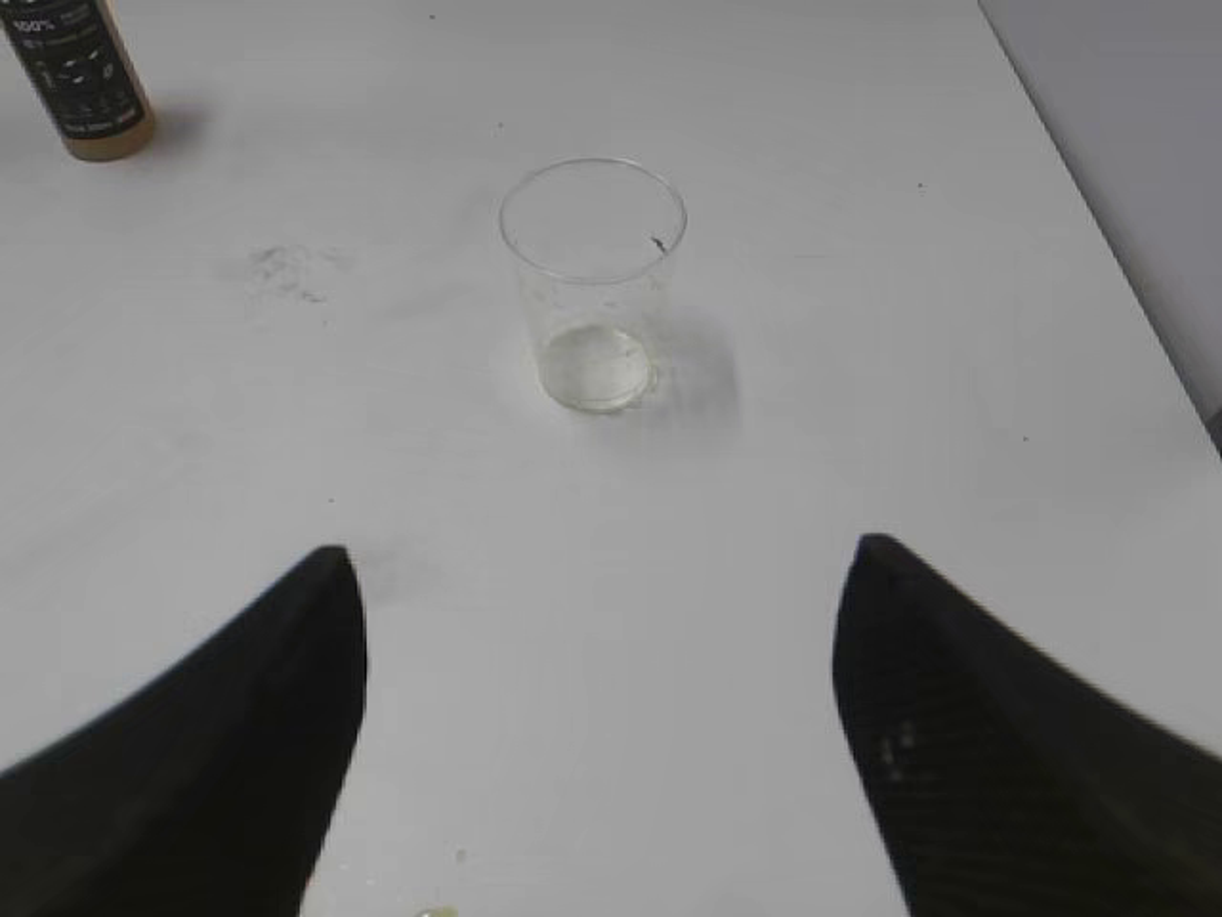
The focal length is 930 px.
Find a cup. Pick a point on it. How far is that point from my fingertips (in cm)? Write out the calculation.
Where the fingertips would meet: at (606, 620), depth ≈ 12.1 cm
Cup: at (592, 228), depth ≈ 40.8 cm
Ahead = object depth - fingertip depth = 40.8 - 12.1 = 28.7 cm
Right of the fingertips ≈ -0.9 cm
Down from the fingertips ≈ -11.1 cm
Distance = √(ahead² + right² + down²) = √(28.7² + (-0.9)² + (-11.1)²) = 30.8 cm
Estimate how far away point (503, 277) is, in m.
0.468
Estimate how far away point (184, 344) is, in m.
0.436
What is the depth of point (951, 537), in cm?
38.1
